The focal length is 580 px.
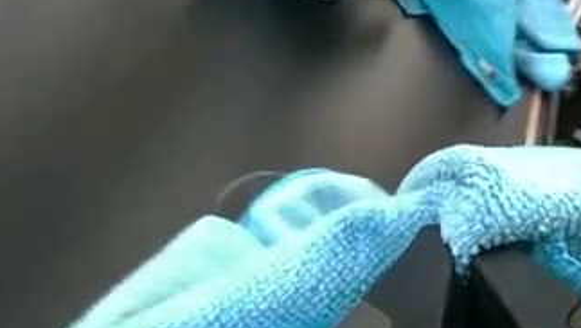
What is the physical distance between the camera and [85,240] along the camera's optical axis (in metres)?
0.35

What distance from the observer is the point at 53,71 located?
1.373ft

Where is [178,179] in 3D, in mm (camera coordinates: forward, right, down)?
(396, -69, 10)

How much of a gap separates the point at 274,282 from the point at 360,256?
17 millimetres

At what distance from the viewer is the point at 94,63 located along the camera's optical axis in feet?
1.42

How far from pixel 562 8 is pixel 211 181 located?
1.542 feet

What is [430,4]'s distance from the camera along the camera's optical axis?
1.929 feet

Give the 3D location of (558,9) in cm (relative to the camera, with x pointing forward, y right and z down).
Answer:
(62.2, 30.6, -17.7)

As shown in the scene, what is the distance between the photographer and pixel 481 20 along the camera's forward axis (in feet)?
1.84

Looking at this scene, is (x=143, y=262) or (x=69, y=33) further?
(x=69, y=33)

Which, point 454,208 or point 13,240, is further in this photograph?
point 13,240

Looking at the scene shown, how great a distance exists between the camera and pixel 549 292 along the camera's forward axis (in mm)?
72

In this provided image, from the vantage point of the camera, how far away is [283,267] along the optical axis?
11.1 cm

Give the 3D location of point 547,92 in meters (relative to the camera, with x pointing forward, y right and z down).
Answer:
(0.588, 0.276, -0.076)

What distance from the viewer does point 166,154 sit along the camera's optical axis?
0.41 meters

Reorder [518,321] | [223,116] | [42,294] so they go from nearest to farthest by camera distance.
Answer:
[518,321] → [42,294] → [223,116]

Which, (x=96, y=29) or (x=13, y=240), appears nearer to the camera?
(x=13, y=240)

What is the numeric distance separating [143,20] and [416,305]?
0.44m

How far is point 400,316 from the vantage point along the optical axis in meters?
0.07

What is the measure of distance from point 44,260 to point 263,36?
0.25 m

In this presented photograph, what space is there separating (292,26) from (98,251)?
10.37 inches

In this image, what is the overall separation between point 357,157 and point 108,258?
0.626ft

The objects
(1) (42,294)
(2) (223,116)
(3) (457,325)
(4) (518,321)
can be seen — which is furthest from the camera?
(2) (223,116)
